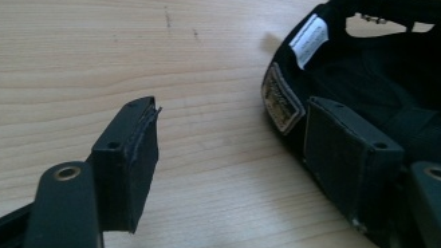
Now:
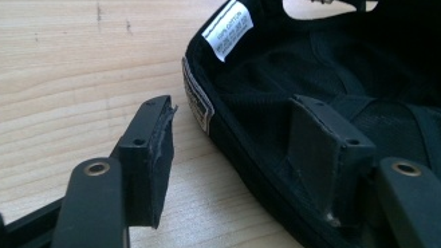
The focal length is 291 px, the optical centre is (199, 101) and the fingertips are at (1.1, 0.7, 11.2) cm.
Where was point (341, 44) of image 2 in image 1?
[390, 62]
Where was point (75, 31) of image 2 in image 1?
[149, 35]
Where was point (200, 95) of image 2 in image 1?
[290, 97]
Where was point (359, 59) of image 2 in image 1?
[411, 76]
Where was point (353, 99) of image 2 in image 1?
[419, 111]
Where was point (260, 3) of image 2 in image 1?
[334, 19]
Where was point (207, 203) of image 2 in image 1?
[279, 198]
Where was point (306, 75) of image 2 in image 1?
[360, 87]
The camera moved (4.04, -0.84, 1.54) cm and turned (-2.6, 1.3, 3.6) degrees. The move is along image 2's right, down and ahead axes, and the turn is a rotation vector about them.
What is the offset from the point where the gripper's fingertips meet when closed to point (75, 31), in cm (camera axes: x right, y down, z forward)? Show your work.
In image 1: (149, 35)
Lens distortion: small
Corrected for the turn = (149, 35) rotated by (2.6, -1.3, -3.6) degrees = (137, 24)
Disparity in x = 137 - 75 = 62 px
Pixels from centre = 137 - 199 = -62 px
Depth = (focal length * move right - pixels from centre * move ahead) / disparity = (291 * 4.04 - (-62) * 1.54) / 62 = (1175.64 - (-95.48)) / 62 = 1271.12 / 62 = 20.5 cm
Right of the camera = (x - centre x) * depth / focal length = (75 - 199) * 20.5 / 291 = -8.7 cm
Down from the camera = (y - centre y) * depth / focal length = (31 - 101) * 20.5 / 291 = -4.9 cm
From the fingertips = (right, down, depth) - fingertips = (-8.7, -4.9, 20.5) - (1.1, 0.7, 11.2) = (-9.8, -5.6, 9.3) cm
Between the fingers? no
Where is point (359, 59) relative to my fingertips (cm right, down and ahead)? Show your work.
In image 1: (411, 76)
Lens distortion: small
Corrected for the turn = (411, 76) rotated by (2.6, -1.3, -3.6) degrees = (400, 50)
Disparity in x = 400 - 359 = 41 px
Pixels from centre = 400 - 199 = 201 px
Depth = (focal length * move right - pixels from centre * move ahead) / disparity = (291 * 4.04 - 201 * 1.54) / 41 = (1175.64 - 309.54) / 41 = 866.1 / 41 = 21.1 cm
Right of the camera = (x - centre x) * depth / focal length = (359 - 199) * 21.1 / 291 = 11.6 cm
Down from the camera = (y - centre y) * depth / focal length = (59 - 101) * 21.1 / 291 = -3.0 cm
From the fingertips = (right, down, depth) - fingertips = (11.6, -3.0, 21.1) - (1.1, 0.7, 11.2) = (10.5, -3.7, 9.9) cm
Between the fingers? no
